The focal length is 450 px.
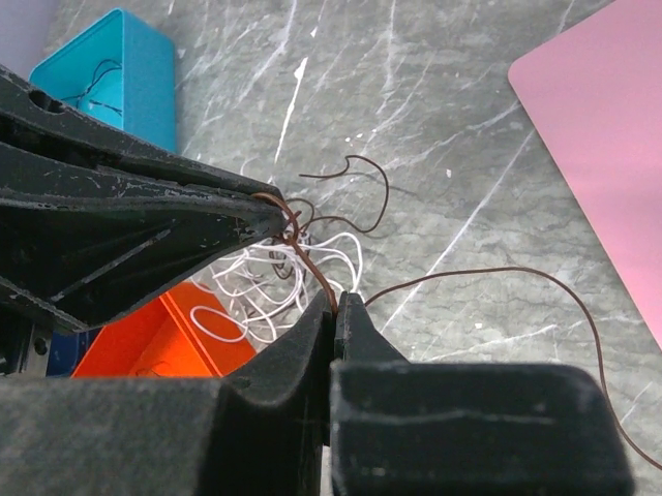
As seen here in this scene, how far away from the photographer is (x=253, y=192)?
16.4cm

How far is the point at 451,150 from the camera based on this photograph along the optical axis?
31.8cm

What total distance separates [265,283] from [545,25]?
288 mm

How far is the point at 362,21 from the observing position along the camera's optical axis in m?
0.379

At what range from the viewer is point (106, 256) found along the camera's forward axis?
152 millimetres

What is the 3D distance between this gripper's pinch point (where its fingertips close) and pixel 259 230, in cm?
4.3

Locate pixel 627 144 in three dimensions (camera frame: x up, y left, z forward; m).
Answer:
(0.062, -0.178, 0.256)

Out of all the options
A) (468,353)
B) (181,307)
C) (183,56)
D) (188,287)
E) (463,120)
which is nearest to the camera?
(468,353)

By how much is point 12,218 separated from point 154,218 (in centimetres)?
3.7

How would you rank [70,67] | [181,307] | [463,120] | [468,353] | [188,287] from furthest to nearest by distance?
[70,67]
[188,287]
[181,307]
[463,120]
[468,353]

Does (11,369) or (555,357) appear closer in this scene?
(11,369)

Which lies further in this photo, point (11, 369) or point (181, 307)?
point (181, 307)

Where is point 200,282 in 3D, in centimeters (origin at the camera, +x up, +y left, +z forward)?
(-3.2, 12.2, 42.9)

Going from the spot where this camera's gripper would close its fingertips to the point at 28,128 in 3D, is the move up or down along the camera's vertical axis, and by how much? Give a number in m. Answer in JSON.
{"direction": "up", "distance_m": 0.051}

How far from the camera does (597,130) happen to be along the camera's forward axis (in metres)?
0.265

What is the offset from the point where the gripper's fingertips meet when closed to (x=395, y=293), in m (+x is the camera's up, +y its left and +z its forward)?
(-0.015, -0.043, 0.174)

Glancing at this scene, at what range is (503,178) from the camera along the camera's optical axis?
29.5cm

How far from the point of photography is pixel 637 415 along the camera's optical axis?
235mm

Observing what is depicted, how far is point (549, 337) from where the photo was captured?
264mm

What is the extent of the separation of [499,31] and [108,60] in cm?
46.2

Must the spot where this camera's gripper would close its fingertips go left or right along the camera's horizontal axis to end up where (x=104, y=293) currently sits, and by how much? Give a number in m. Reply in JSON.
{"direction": "left", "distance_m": 0.085}

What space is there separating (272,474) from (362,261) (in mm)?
289

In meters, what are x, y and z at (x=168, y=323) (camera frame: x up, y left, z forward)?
(-0.072, 0.154, 0.436)

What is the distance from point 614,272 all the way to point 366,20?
27.8 cm

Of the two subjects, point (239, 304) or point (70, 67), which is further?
point (70, 67)

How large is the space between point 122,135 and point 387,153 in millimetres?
231

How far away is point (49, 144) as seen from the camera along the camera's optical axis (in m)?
0.134
